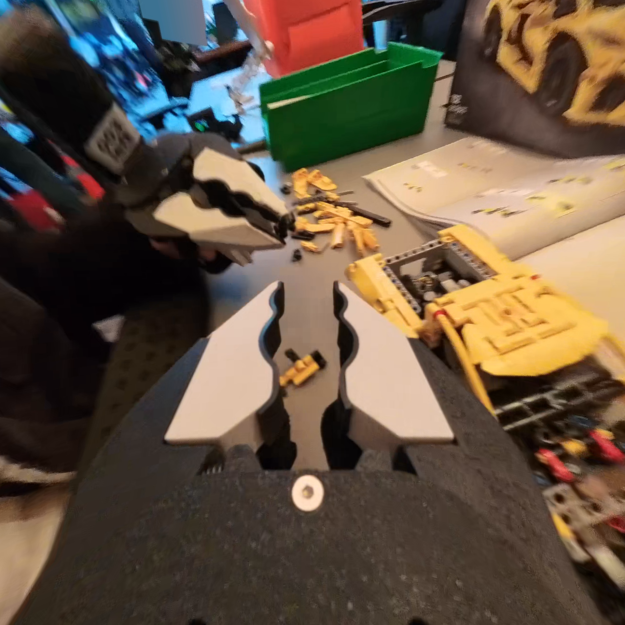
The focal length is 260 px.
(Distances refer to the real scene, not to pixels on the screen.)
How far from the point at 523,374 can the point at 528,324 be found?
0.032 meters

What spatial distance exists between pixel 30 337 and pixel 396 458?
32.2cm

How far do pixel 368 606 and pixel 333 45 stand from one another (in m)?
1.128

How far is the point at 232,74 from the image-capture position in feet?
4.454

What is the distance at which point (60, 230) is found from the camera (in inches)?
11.53

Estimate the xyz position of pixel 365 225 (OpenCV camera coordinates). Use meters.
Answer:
(0.067, -0.111, 0.332)

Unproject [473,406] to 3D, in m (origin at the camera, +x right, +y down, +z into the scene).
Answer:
(0.043, 0.025, 0.070)

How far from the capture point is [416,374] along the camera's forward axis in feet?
0.260

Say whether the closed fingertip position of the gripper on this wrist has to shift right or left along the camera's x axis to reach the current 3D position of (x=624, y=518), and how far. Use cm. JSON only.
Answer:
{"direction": "right", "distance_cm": 15.1}

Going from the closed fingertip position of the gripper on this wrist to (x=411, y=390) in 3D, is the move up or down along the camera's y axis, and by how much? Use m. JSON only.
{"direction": "down", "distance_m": 0.037}

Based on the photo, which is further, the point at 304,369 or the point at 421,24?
the point at 421,24

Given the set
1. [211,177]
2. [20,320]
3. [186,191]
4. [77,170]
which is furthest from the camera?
[77,170]

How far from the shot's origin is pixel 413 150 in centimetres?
44.1

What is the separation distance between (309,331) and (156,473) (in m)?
0.201

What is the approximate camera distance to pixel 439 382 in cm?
7.7

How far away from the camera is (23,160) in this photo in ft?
3.806

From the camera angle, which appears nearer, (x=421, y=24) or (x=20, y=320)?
(x=20, y=320)

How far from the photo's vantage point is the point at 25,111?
0.864 m

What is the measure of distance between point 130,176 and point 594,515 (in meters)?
0.355

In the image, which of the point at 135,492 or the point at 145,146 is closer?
the point at 135,492

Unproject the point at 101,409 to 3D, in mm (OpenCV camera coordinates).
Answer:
(-180, 82, 224)

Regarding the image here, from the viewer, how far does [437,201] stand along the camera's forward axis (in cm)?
33.4

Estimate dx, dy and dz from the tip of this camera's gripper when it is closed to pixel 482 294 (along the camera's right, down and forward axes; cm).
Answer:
(10.5, 0.4, 0.9)

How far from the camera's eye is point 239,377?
0.079 m

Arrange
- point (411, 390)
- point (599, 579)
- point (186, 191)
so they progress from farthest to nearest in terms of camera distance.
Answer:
point (186, 191)
point (599, 579)
point (411, 390)

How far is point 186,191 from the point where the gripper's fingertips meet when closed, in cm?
14.1

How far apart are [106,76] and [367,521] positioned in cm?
544.8
